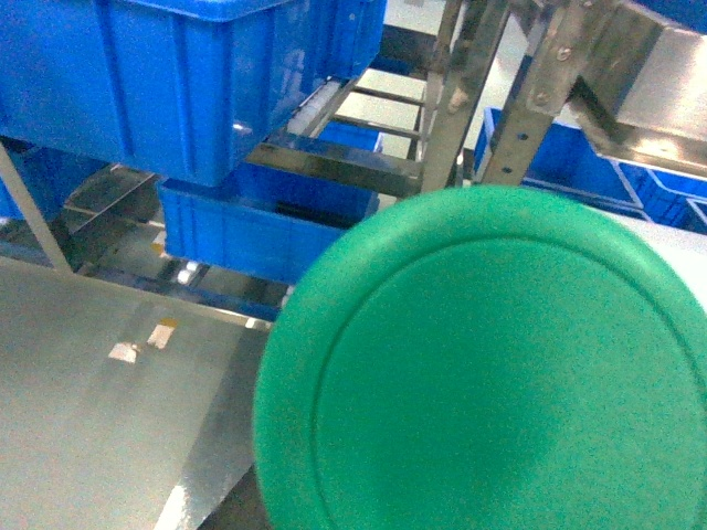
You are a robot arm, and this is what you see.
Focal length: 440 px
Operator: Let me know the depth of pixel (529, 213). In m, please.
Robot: 0.074
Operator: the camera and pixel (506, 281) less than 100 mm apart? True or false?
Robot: True.
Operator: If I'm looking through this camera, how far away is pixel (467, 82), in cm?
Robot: 50.9
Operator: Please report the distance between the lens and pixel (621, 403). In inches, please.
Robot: 3.1
